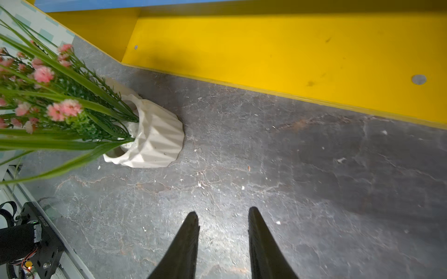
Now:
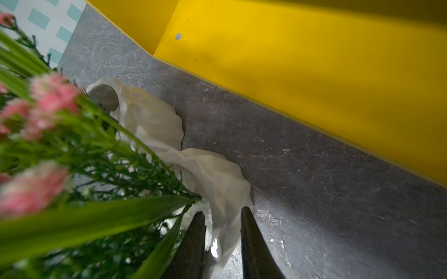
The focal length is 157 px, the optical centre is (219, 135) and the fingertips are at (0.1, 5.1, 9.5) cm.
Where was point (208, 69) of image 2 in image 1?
[155, 62]
